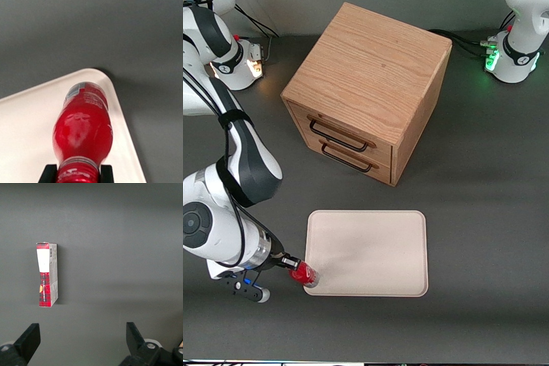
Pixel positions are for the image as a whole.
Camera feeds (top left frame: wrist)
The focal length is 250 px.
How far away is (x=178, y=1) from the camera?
316 millimetres

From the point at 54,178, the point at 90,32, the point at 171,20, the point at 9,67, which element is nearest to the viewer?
the point at 54,178

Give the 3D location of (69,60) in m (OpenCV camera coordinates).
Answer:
(-0.031, -0.045, 0.351)

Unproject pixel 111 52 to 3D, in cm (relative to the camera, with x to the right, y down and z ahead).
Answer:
(2.8, -5.4, 33.9)

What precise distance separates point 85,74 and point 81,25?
0.069 metres

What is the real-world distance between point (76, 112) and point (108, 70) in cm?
15.6

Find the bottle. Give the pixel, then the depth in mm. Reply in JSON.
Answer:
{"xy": [82, 136], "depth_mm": 177}

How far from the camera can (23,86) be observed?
14.54 inches

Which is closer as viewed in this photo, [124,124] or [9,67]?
[124,124]

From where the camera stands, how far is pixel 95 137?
0.592 feet

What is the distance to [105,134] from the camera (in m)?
0.192

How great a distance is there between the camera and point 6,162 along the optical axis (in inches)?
15.40

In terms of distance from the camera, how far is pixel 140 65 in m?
0.334

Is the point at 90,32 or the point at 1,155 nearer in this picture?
the point at 90,32

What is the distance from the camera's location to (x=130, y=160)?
13.84 inches

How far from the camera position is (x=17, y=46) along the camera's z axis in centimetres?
36.3

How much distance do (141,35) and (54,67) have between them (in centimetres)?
13.1

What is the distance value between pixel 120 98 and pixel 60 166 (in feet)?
0.683
